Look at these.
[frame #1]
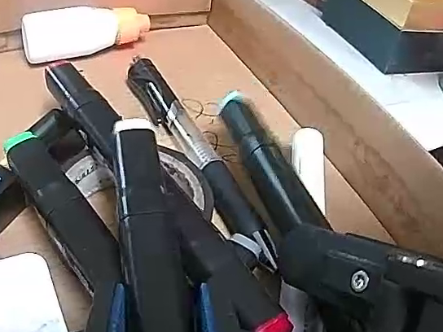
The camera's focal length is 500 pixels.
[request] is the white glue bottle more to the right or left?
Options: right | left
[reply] left
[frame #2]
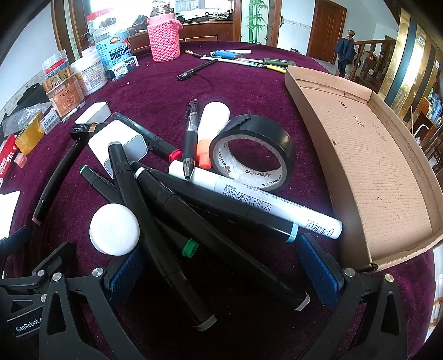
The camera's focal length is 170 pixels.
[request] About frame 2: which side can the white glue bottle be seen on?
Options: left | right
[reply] right
